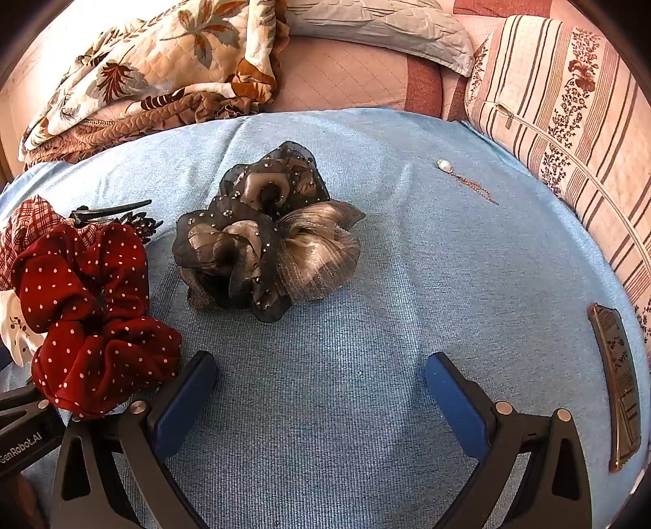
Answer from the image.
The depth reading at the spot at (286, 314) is 124 mm.
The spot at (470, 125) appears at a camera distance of 382 mm.
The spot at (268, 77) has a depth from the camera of 305 mm.
